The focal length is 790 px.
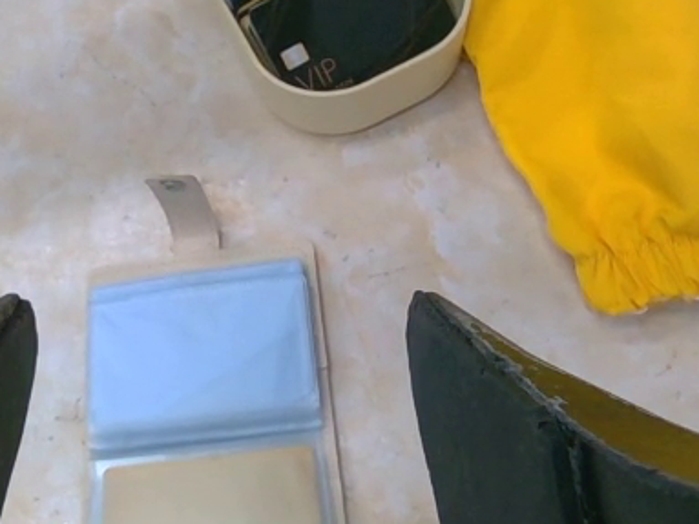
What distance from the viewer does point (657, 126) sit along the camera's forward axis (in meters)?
0.310

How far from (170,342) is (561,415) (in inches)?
10.00

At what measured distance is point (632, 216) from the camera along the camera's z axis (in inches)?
12.91

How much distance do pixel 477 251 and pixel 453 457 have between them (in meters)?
0.226

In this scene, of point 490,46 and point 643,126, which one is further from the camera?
point 490,46

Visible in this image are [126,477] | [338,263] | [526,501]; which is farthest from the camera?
[338,263]

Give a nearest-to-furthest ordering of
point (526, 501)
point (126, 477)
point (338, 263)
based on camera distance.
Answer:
point (526, 501) < point (126, 477) < point (338, 263)

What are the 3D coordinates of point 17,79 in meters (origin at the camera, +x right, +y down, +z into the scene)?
(-0.176, -0.096, 0.394)

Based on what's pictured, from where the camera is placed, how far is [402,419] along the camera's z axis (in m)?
0.325

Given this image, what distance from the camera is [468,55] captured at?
0.352m

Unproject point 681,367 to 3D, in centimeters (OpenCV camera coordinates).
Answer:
(12.6, 4.0, 32.8)

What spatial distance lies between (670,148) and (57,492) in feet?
0.905

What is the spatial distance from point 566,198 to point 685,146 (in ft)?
0.160

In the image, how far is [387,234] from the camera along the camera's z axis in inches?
13.88

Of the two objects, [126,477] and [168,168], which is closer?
[126,477]

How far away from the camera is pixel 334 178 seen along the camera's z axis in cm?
36.3

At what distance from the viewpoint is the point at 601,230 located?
33.0 centimetres

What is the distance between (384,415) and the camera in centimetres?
32.6

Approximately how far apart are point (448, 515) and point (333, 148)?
0.257m

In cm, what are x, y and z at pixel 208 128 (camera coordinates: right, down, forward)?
(-6.9, -6.5, 37.7)

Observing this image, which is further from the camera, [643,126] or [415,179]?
[415,179]

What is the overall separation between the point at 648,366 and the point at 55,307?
0.821ft

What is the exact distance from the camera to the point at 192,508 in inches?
12.09
